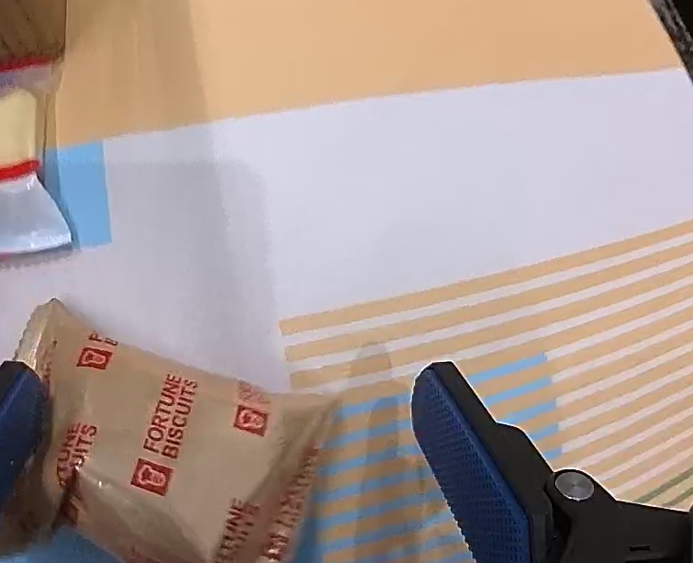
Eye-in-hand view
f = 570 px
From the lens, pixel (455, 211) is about 6.4 in away.
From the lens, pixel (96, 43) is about 6.0 in away.
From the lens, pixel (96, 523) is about 4.1 in away.
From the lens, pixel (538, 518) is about 3.0 in away.
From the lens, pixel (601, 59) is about 7.3 in away.
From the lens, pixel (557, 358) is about 6.3 in away.
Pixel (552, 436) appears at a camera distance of 6.1 in.
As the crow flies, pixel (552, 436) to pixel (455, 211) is 2.8 in.
